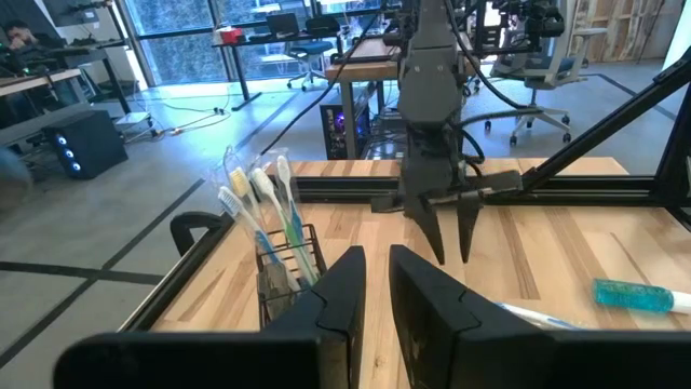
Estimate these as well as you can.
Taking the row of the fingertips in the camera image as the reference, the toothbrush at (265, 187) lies above it.
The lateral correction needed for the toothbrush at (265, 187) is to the left.
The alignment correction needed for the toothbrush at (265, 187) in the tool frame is 10.4 centimetres to the left and 6.7 centimetres down.
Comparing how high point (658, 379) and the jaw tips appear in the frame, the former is lower.
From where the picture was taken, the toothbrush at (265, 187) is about 39.2 centimetres away.
